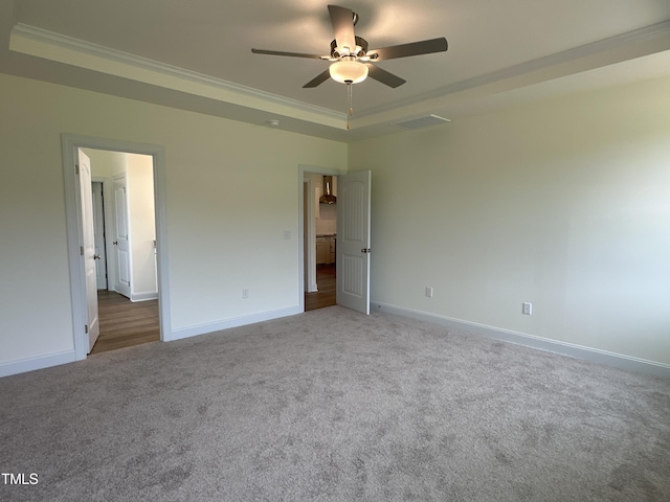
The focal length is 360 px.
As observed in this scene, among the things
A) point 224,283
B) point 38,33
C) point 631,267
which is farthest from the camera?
point 224,283

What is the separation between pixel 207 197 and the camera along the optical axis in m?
4.25

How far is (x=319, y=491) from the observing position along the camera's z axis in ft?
6.00

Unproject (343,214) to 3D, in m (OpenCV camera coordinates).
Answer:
(0.14, -0.57, 5.62)

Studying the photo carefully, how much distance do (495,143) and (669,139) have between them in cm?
145

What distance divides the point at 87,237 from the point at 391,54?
353 cm

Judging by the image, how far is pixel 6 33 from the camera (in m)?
2.37

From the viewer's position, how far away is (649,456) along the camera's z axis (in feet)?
6.87

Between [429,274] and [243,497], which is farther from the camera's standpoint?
[429,274]

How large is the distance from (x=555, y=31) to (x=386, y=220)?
9.78 ft

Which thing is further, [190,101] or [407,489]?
[190,101]

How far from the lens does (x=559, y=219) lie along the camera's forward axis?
3.60 meters

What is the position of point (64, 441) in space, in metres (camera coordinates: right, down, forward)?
(-1.68, 1.18, 2.22)

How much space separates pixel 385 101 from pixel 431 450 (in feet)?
11.7

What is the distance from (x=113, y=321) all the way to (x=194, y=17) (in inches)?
159

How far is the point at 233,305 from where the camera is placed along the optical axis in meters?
4.58

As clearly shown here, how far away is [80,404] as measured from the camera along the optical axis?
2.66m

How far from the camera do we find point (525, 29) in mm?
2588

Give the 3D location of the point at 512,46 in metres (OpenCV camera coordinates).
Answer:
(1.41, -1.62, 2.84)

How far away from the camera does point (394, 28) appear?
259 centimetres

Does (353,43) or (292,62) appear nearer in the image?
(353,43)

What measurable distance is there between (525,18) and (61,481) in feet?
13.0

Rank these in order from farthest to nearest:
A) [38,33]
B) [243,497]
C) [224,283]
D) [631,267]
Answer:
[224,283] → [631,267] → [38,33] → [243,497]
